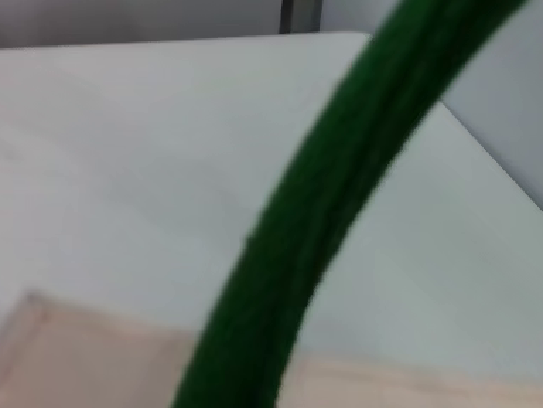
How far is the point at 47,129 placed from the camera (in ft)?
1.728

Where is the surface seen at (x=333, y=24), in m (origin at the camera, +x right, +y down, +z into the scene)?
(0.054, -0.157, 0.757)

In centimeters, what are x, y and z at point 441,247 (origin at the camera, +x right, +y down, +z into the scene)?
(9.4, 2.4, 46.9)

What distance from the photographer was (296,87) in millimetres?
598

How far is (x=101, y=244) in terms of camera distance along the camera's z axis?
17.53 inches

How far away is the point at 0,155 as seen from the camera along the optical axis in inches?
19.70

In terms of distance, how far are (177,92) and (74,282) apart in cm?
19.5

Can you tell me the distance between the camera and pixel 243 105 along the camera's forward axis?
1.874ft

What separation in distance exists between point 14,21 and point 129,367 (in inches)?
14.36

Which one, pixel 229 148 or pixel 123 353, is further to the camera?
pixel 229 148

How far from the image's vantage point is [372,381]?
38.5 cm

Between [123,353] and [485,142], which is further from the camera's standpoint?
[485,142]

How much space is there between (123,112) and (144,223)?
4.46 inches

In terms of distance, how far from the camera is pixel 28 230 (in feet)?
1.476

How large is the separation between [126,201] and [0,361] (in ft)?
0.418

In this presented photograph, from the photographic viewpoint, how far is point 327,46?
2.144 feet

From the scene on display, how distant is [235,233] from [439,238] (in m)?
0.114

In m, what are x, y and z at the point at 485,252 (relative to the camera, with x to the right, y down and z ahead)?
(0.118, 0.027, 0.470)

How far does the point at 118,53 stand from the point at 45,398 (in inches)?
12.39

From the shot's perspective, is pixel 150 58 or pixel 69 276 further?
pixel 150 58

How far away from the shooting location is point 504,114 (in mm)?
548
